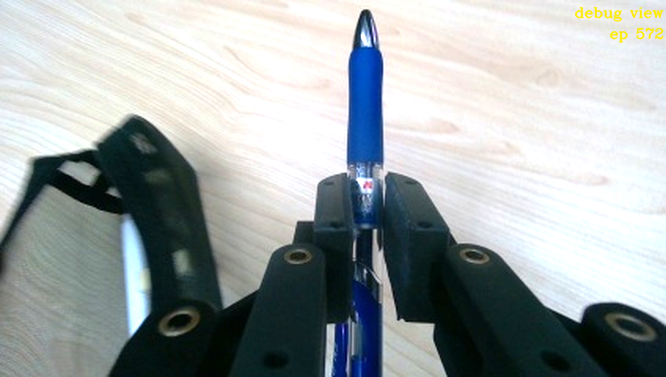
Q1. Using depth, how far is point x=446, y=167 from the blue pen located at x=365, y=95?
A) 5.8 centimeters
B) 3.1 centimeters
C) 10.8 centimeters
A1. C

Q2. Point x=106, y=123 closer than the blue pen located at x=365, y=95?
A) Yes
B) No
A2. B

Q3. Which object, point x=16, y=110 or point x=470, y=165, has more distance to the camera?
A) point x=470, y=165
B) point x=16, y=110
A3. B

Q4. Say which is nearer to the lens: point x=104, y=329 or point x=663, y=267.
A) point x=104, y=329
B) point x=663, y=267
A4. B

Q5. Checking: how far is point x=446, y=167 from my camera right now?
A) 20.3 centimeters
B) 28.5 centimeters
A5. A

